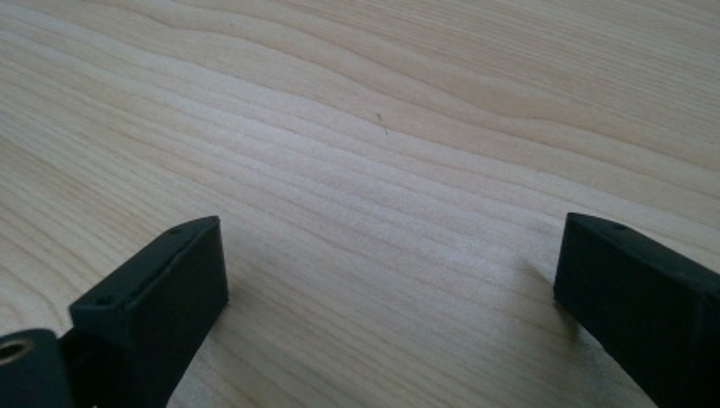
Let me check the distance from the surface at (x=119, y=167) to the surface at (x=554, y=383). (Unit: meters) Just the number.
0.163

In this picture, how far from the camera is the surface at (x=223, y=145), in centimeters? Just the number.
14.2

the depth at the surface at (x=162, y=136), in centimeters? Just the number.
14.3

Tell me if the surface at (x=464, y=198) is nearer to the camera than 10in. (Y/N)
Y.

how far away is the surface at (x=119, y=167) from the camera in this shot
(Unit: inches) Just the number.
5.4

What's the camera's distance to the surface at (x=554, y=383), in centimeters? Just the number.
10.5

